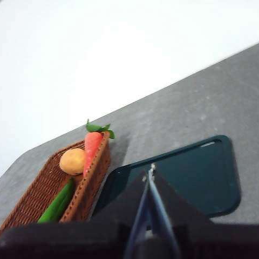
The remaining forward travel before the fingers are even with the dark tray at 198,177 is 0.21 metres.
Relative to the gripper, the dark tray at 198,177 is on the right.
